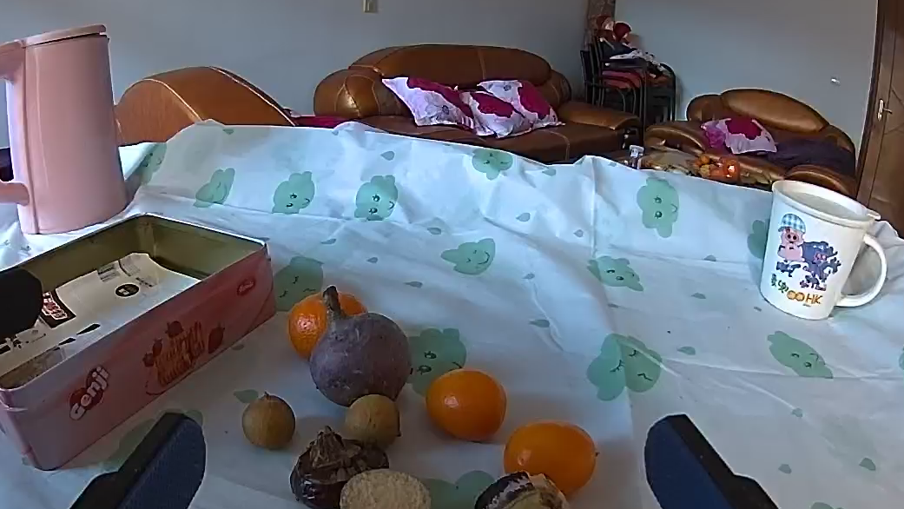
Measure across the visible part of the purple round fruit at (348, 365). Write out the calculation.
True size ≈ 4.9 cm
Edges: (328, 400), (378, 313)
Size in pixels = √((378 - 328)² + (400 - 313)²) = 100 px
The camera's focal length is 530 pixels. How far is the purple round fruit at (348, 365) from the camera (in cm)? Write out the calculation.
Distance from the camera = focal length · true size / size in pixels = 530 · 4.9 / 100 = 26.0 cm
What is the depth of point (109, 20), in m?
1.964
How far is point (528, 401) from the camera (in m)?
0.276
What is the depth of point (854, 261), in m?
0.348
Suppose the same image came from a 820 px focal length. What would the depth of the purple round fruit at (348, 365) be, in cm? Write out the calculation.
Distance from the camera = focal length · true size / size in pixels = 820 · 4.9 / 100 = 40.2 cm
